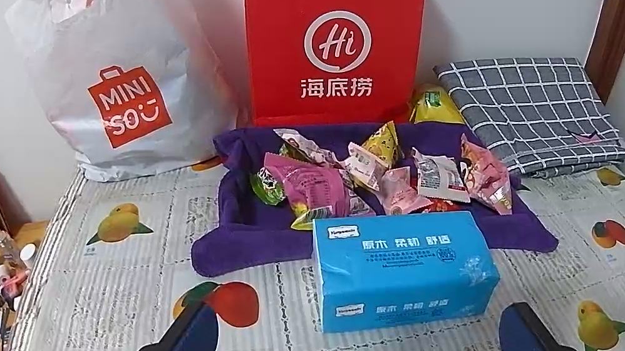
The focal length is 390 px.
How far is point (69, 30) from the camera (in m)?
0.298
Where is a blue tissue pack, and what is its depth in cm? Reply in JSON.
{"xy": [384, 270], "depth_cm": 30.7}
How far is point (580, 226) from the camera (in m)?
0.454
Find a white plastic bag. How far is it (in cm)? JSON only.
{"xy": [119, 59], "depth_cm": 35.1}
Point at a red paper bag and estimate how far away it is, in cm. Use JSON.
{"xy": [332, 16], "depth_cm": 43.1}
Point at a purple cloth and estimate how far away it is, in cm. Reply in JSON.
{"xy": [252, 234], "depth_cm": 35.7}
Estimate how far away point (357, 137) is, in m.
0.536
